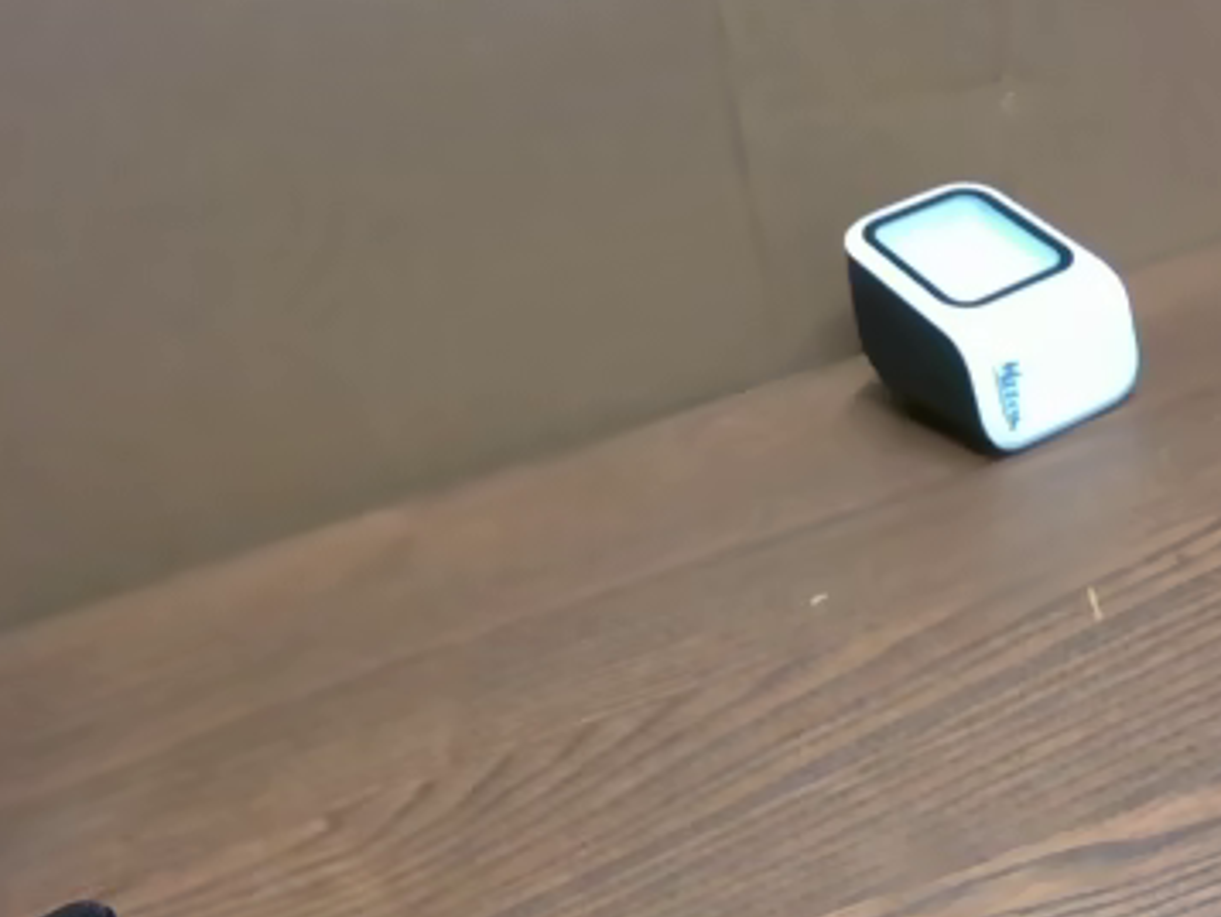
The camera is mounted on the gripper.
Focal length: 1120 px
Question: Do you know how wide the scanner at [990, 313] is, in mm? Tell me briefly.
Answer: 115 millimetres or so.

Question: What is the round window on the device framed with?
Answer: It's a rounded square, with a dark frame

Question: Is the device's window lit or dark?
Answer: Lit up brightly

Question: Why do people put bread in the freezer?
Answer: Freezing keeps bread from going mouldy, so it lasts longer.

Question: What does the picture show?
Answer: A small white and black box-shaped device with a glowing window sits on a brown wood-grain surface against a plain brownish-grey wall.

